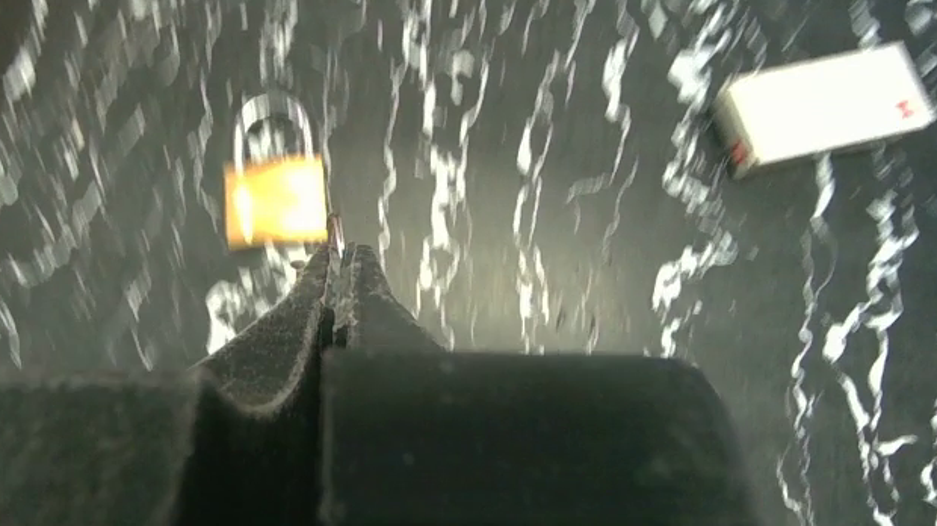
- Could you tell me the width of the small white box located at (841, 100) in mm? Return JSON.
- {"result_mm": 60}
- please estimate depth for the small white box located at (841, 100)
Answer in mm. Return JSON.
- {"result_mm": 412}
